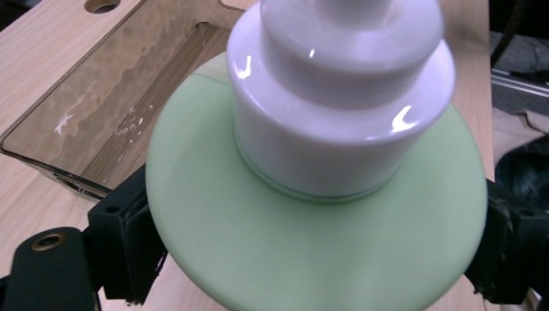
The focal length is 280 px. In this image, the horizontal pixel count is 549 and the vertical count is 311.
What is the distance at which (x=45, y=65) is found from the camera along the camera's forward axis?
13.10 inches

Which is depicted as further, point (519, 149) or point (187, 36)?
point (187, 36)

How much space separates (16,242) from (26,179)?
6.0cm

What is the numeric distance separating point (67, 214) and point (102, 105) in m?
0.101

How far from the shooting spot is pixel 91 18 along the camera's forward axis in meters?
0.380

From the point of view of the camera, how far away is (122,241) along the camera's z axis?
0.063 meters

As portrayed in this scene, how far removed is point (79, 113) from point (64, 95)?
0.070 ft

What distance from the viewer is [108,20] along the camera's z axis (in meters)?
0.378

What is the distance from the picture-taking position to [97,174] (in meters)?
0.260

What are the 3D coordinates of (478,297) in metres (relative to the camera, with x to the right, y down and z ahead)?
(0.156, 0.109, 0.214)

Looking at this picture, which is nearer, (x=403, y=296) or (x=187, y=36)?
(x=403, y=296)

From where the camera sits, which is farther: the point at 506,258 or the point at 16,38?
the point at 16,38

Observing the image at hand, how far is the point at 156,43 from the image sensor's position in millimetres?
300

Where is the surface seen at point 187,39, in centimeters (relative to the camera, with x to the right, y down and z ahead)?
(-10.9, -14.4, 34.7)

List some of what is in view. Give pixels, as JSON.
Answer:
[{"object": "bottle", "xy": [311, 246]}, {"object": "tray", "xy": [51, 158]}]

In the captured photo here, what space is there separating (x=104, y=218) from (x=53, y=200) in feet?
0.809

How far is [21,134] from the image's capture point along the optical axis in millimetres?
199

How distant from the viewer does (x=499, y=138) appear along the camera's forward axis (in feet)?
1.044
